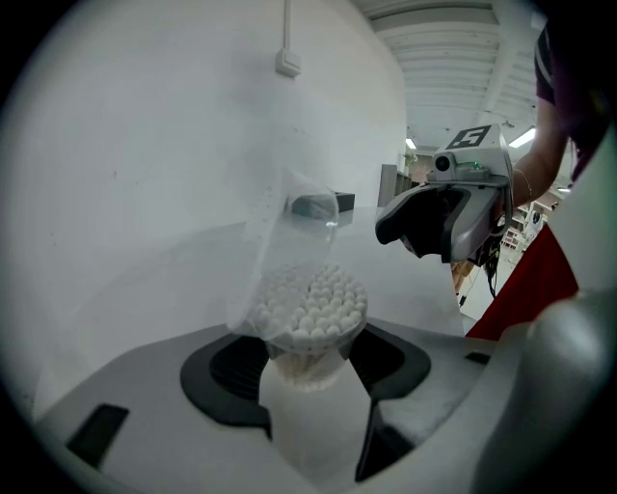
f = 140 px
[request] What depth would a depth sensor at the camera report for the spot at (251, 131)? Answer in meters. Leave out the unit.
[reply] 0.362
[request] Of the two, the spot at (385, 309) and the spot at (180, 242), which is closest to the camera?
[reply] spot at (385, 309)
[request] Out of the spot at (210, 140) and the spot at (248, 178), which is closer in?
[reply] spot at (210, 140)
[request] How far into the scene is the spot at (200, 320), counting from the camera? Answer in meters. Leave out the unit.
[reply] 0.135
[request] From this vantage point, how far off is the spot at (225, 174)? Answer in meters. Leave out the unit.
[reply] 0.362
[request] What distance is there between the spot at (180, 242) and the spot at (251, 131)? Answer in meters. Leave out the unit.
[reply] 0.385
